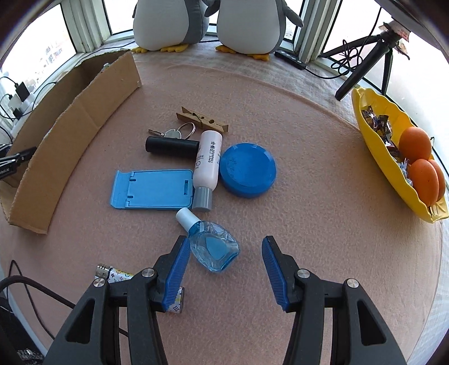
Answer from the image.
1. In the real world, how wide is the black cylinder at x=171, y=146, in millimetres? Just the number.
17
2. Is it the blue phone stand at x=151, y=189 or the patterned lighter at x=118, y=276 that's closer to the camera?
patterned lighter
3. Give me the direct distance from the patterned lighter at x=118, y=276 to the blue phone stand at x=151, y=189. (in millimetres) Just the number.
81
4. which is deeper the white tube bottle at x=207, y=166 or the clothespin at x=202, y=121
clothespin
